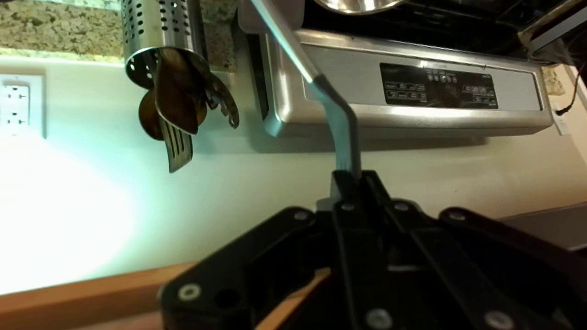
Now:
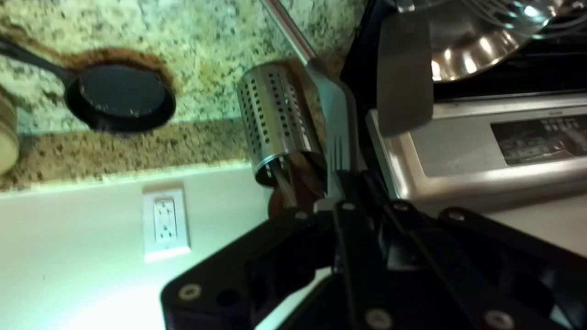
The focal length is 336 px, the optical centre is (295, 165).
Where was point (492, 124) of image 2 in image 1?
[382, 64]
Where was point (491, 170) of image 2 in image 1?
[370, 105]
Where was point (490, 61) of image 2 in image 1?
[388, 3]
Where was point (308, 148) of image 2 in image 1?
[190, 50]
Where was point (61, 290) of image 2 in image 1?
out of view
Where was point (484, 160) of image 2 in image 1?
[366, 94]
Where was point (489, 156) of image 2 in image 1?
[372, 92]
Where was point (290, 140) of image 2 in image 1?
[169, 36]
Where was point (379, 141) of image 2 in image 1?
[269, 57]
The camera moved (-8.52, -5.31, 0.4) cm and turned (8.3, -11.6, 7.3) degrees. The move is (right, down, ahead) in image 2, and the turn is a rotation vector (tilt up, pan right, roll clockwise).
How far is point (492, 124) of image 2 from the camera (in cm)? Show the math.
Same point in image 1: (382, 64)
Lens distortion: small
With the camera's turn undone = (382, 64) rotated by (-8.3, 11.6, -7.3) degrees = (443, 95)
Parallax in x = 443 − 492 = -49 px
Pixels from centre = 443 − 295 = 148 px
Depth = (focal length × move right − pixels from centre × move ahead) ÷ parallax = (336 × (-8.52) − 148 × 0.4) ÷ (-49) = (-2862.72 − 59.2) ÷ (-49) = -2921.92 ÷ (-49) = 59.6 cm
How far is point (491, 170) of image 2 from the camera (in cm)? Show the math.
Same point in image 1: (370, 105)
Lens distortion: small
With the camera's turn undone = (370, 105) rotated by (-8.3, 11.6, -7.3) degrees = (438, 138)
Parallax in x = 438 − 491 = -53 px
Pixels from centre = 438 − 295 = 143 px
Depth = (focal length × move right − pixels from centre × move ahead) ÷ parallax = (336 × (-8.52) − 143 × 0.4) ÷ (-53) = (-2862.72 − 57.2) ÷ (-53) = -2919.92 ÷ (-53) = 55.1 cm
